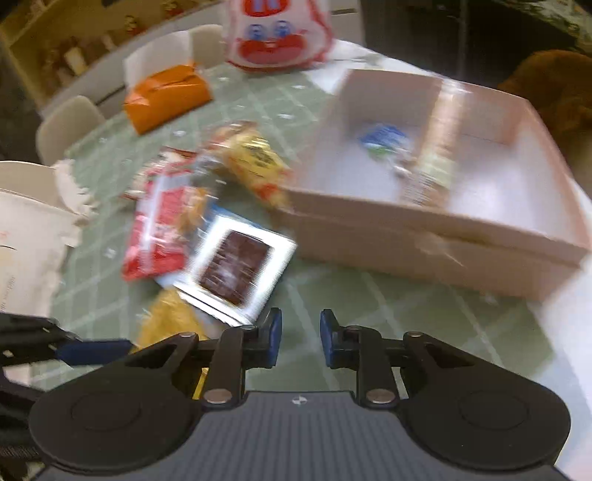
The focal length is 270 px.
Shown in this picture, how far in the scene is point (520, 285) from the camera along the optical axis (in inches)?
5.44

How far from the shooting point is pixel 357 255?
177 millimetres

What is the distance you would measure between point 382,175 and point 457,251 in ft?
0.404

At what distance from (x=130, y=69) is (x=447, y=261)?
56.6 cm

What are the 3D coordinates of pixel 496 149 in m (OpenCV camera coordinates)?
(0.221, -0.111, 0.235)

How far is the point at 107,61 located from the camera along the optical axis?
81.2 cm

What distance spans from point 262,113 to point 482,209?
0.990 ft

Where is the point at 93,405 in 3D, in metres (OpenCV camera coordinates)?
(-0.046, 0.035, 0.041)

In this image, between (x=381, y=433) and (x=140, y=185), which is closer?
(x=381, y=433)

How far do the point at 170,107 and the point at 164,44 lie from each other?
127 millimetres

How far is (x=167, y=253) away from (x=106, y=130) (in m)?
0.495

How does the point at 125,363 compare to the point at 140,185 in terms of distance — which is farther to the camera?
the point at 140,185

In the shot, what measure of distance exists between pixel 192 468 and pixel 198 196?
21.5 cm

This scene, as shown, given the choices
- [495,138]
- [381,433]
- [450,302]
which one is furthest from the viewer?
[495,138]

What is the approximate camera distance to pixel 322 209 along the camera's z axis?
0.154 meters

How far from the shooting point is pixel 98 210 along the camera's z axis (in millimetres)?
314

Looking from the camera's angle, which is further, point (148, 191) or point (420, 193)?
point (148, 191)

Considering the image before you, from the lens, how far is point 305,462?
0.122 ft

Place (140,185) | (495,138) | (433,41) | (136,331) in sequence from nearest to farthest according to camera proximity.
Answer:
(136,331) < (495,138) < (140,185) < (433,41)

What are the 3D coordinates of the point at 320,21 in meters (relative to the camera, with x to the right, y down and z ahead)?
(0.038, -0.394, 0.355)

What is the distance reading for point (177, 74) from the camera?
0.380 meters

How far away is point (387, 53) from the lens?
80.33 inches

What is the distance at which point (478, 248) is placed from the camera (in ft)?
0.423
